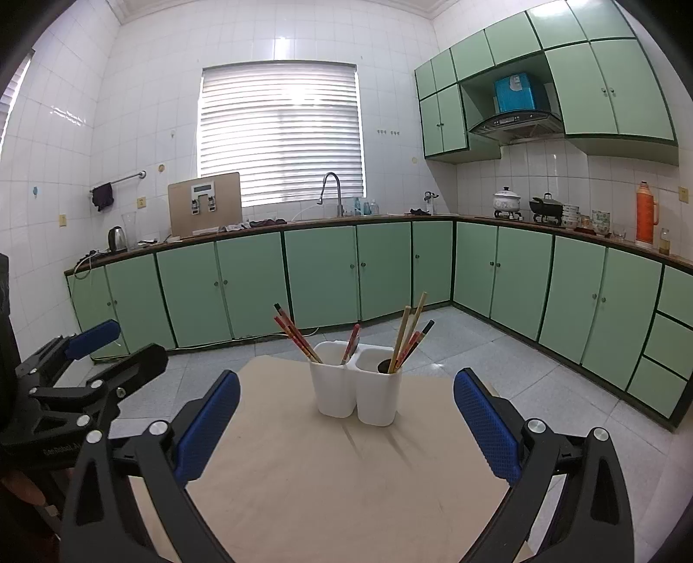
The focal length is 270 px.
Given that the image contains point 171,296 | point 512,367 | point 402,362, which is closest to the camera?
point 402,362

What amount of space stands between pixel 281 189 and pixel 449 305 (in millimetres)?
1749

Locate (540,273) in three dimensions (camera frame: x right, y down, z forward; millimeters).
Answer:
(1180, -131, 1303)

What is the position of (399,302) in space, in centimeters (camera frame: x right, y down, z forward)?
(40.6, 5.4, 202.3)

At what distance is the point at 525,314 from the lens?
1.458 m

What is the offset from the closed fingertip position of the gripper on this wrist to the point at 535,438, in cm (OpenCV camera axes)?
(6.1, 1.1, -6.8)

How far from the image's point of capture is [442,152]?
2.060 meters

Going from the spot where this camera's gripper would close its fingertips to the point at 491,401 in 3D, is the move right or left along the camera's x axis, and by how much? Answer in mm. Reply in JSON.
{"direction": "right", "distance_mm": 56}

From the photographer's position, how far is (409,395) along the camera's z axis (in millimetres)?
488

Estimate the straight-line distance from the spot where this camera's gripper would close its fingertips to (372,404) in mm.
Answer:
306

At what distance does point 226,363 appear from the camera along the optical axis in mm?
1511

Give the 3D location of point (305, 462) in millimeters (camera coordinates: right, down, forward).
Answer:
(-61, 253, 342)

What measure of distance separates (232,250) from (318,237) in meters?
0.553

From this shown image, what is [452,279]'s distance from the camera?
2164 mm

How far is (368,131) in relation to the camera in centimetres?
209.8

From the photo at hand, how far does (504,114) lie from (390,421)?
6.405ft

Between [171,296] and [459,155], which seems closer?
[171,296]

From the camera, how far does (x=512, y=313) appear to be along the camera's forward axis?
1.574m

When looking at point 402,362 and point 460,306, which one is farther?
point 460,306

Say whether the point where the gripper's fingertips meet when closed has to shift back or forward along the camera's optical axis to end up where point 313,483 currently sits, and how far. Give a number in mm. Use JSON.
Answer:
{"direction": "forward", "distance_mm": 174}

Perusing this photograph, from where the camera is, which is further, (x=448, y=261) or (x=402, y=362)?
(x=448, y=261)

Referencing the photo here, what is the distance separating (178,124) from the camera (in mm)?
1536

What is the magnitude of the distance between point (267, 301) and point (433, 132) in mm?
2111

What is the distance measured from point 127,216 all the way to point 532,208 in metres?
3.020

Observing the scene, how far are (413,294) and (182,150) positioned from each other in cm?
224.7

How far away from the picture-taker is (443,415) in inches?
16.53

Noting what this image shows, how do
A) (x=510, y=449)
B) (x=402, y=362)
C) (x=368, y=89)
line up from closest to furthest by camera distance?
1. (x=510, y=449)
2. (x=402, y=362)
3. (x=368, y=89)
